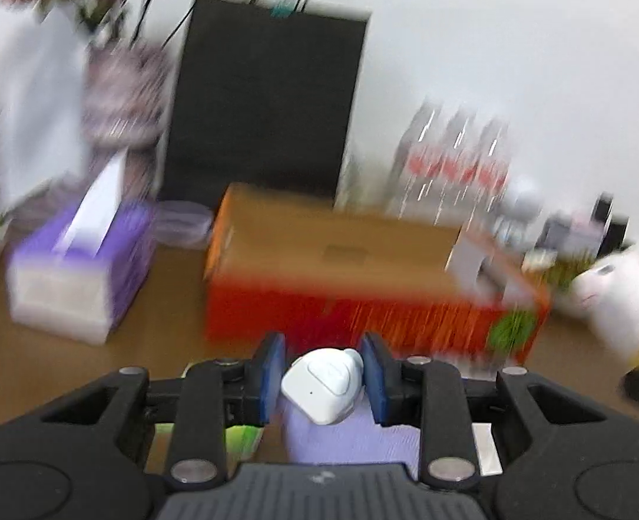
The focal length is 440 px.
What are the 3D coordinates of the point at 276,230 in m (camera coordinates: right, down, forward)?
(-0.056, -0.038, 0.568)

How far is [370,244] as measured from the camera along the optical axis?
0.589 m

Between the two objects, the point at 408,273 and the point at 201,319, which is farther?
the point at 408,273

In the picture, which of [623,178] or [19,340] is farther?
[623,178]

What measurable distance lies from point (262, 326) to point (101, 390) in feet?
0.914

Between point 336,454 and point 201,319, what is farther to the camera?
point 201,319

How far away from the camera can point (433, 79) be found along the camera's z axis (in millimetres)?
681

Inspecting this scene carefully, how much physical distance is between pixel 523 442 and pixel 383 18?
2.323 ft

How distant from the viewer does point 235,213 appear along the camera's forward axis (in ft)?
1.818

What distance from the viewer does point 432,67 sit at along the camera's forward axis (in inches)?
26.44

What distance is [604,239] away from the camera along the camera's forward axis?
0.736 metres

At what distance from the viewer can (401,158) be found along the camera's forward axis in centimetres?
70.7

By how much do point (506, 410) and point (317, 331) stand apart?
0.286 metres

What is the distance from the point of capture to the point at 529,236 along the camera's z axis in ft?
2.672

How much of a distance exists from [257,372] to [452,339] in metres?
0.317

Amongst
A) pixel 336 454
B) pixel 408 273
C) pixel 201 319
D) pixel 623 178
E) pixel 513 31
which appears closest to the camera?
pixel 336 454

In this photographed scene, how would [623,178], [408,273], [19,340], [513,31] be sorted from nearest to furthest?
[19,340] → [408,273] → [513,31] → [623,178]

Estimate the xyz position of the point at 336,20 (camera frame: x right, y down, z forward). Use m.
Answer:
(0.023, -0.325, 0.538)

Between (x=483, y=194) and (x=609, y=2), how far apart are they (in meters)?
0.495

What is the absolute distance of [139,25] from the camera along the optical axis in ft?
1.672

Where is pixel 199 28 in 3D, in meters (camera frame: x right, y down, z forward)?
(-0.165, -0.312, 0.525)

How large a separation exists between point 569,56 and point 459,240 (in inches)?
17.73

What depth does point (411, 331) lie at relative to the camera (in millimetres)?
381
